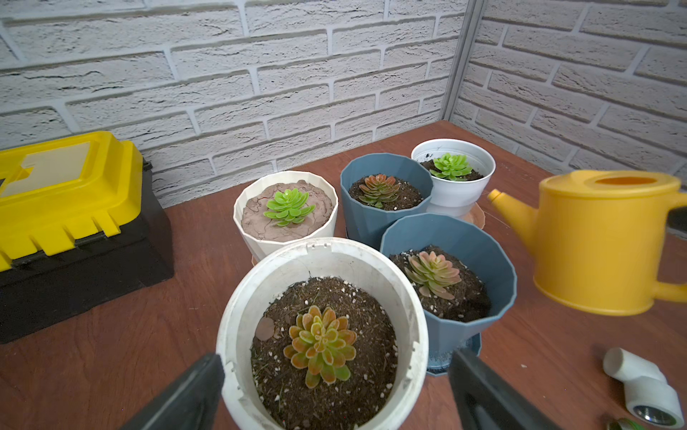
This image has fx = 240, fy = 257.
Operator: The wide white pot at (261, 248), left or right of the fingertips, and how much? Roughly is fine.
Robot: left by 9 cm
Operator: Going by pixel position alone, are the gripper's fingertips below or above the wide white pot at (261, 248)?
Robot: below
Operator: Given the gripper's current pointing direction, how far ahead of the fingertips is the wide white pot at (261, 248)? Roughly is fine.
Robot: 18 cm
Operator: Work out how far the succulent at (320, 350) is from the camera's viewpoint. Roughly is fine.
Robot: 20 cm
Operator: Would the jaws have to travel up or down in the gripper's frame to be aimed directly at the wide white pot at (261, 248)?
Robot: down
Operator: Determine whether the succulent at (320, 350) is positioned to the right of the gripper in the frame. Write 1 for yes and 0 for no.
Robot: 0
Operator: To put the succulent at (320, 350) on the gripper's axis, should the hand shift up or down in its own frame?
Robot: down
